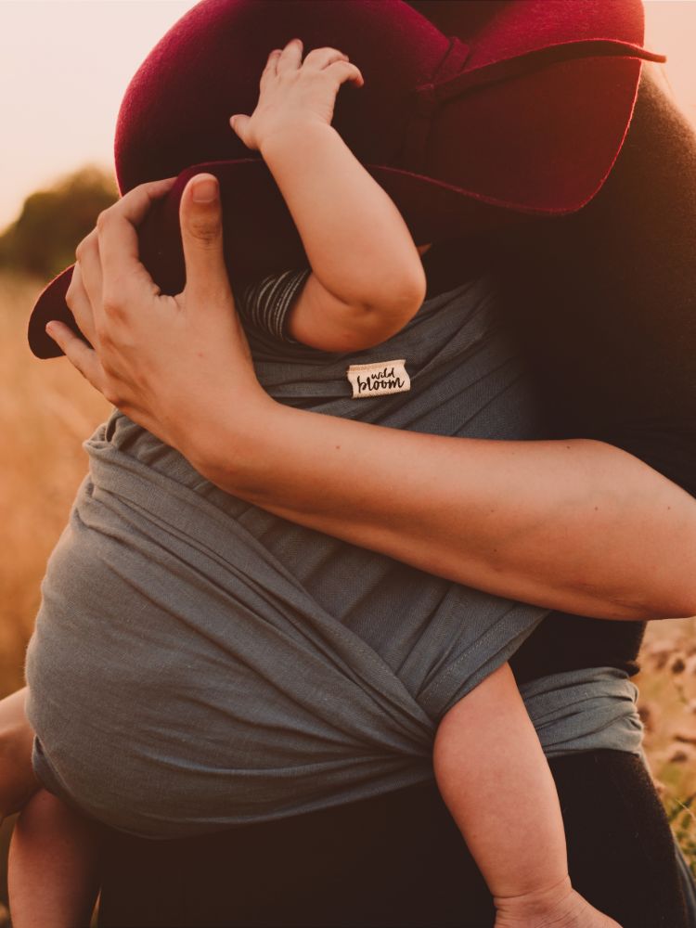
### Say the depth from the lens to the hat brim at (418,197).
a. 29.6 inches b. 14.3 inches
a. 29.6 inches

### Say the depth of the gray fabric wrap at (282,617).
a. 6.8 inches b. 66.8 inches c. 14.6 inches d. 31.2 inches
d. 31.2 inches

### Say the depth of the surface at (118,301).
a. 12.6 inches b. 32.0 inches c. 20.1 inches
b. 32.0 inches

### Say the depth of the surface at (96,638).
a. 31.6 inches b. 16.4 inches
a. 31.6 inches

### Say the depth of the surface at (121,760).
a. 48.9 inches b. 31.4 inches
b. 31.4 inches

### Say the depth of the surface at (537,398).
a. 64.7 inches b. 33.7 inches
b. 33.7 inches

